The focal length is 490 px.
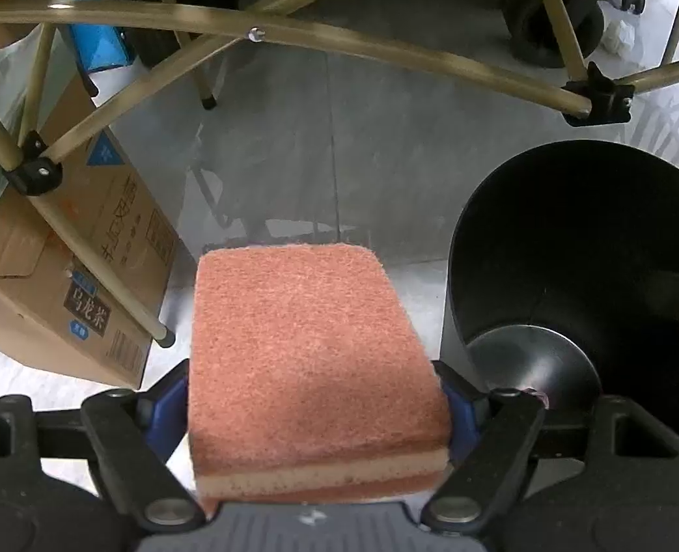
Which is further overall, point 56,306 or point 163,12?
point 56,306

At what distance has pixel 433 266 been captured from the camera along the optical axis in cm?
57.2

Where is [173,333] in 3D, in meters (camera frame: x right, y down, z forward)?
(-0.199, 0.071, 0.560)

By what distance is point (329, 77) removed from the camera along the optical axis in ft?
2.52

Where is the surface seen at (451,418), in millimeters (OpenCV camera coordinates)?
(28, 35, 114)

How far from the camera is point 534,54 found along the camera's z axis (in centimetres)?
70.2

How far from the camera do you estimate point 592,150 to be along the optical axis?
11.49 inches

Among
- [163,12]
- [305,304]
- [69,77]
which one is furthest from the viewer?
[69,77]

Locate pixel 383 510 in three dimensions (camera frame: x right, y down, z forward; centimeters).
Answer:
(0.6, 3.3, 6.3)

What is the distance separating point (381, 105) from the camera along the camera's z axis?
2.356 feet

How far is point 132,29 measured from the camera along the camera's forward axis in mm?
772

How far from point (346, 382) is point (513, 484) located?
2.38 inches

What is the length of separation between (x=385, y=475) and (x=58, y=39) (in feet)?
1.41

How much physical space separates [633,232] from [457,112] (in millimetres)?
421

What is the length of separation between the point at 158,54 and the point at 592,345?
2.824 feet

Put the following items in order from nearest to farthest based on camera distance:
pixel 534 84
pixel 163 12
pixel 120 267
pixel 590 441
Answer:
pixel 590 441 < pixel 163 12 < pixel 534 84 < pixel 120 267

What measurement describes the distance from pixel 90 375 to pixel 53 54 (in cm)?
35.8

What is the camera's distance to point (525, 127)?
66.4 centimetres

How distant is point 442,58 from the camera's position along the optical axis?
23.0 centimetres

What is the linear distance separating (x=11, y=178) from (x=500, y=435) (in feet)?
1.14

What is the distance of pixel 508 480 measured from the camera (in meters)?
0.07

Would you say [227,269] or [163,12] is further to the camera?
[163,12]

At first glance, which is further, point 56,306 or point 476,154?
point 476,154
